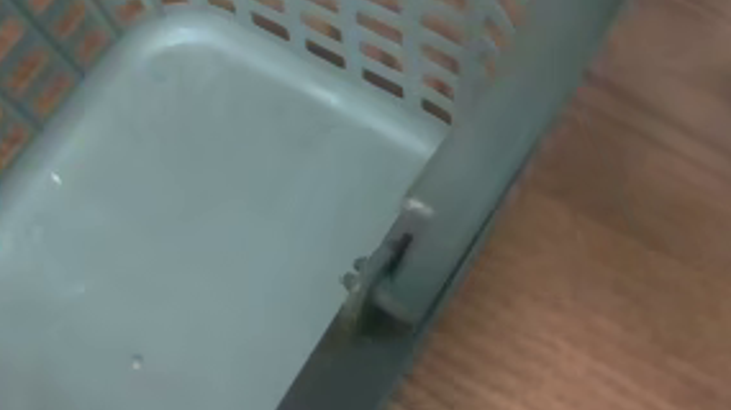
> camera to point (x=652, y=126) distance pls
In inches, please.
The depth is 18.2 in.
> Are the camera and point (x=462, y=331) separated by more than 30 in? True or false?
false
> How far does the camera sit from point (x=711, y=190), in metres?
Maybe 0.446 m.
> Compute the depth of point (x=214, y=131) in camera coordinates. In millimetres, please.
That's 465 mm.
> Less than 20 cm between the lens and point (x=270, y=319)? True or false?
false
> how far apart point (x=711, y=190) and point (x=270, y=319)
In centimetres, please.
Roughly 24.8 cm.
